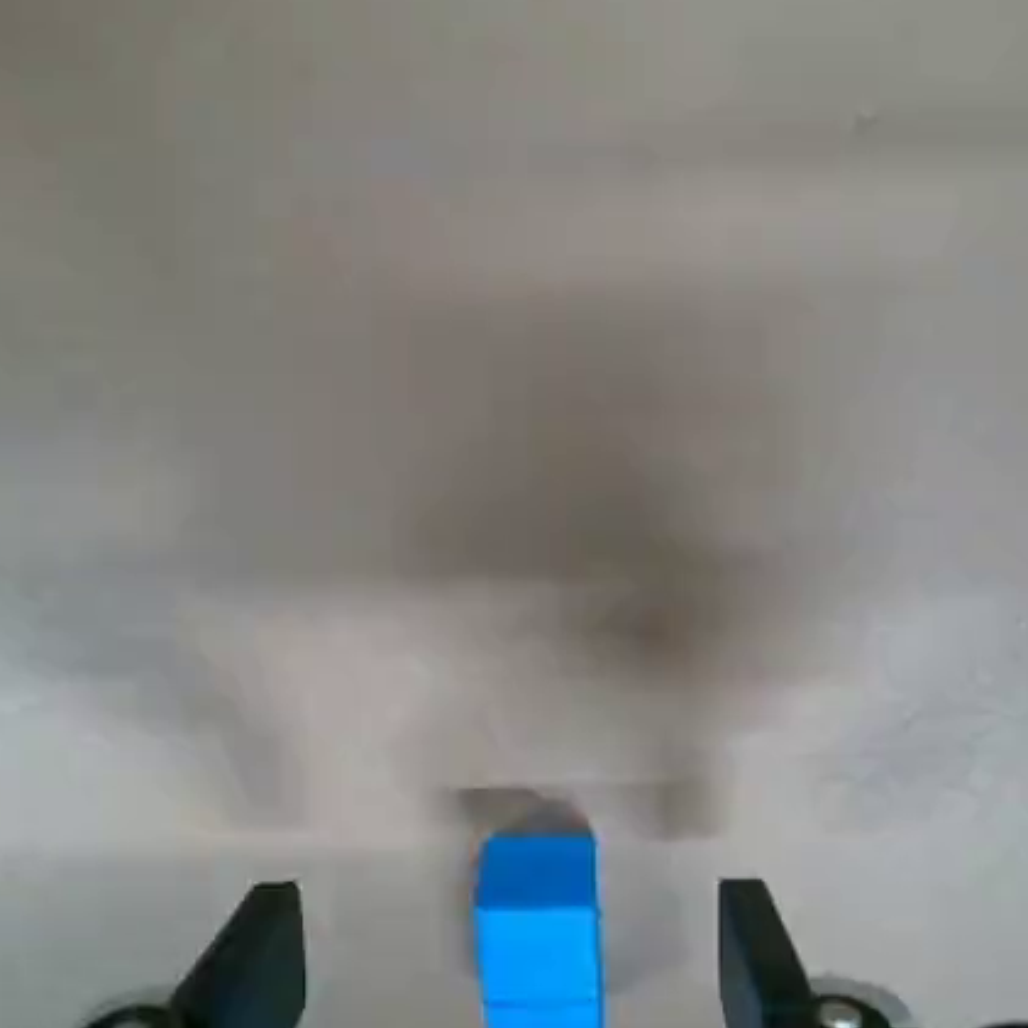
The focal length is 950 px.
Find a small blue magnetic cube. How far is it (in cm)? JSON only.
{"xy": [533, 958], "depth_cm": 14.8}
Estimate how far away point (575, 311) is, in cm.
13.9
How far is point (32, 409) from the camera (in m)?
0.146
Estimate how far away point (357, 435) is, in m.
0.146
